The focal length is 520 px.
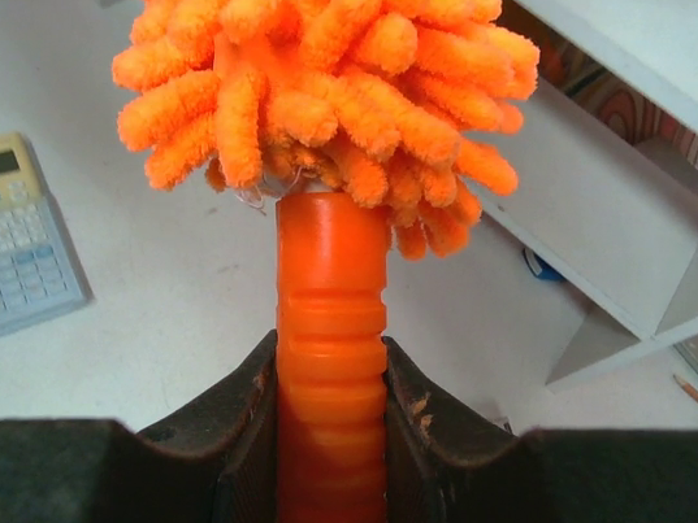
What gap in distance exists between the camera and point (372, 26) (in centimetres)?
8.7

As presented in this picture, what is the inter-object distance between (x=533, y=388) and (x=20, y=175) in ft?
1.459

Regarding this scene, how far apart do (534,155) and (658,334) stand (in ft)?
0.491

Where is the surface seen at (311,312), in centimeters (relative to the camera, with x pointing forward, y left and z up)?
(10.2, 0.7, -1.0)

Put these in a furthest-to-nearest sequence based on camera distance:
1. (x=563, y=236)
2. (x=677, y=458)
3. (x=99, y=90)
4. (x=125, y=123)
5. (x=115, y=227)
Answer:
(x=99, y=90)
(x=115, y=227)
(x=563, y=236)
(x=125, y=123)
(x=677, y=458)

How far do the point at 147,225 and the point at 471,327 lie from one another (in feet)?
0.929

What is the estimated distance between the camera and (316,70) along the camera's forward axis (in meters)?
0.089

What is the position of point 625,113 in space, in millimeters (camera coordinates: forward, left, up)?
(638, -338, 180)

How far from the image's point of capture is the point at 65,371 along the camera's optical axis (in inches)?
13.56

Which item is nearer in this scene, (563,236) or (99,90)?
(563,236)

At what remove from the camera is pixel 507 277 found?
480 mm

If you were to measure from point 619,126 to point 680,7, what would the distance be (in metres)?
0.390

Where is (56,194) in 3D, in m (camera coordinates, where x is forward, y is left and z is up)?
(0.407, 0.233, 0.054)

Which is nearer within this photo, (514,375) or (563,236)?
(563,236)

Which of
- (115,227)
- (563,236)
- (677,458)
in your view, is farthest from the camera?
(115,227)

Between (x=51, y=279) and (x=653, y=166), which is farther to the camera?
(x=653, y=166)

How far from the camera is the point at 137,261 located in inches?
15.62

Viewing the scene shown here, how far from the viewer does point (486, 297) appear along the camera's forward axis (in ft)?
1.518

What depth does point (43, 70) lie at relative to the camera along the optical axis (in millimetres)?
462

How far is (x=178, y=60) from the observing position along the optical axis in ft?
0.303

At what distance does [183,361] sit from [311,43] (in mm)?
322

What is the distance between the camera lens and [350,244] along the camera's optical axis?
10.2cm

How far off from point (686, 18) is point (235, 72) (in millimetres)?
283
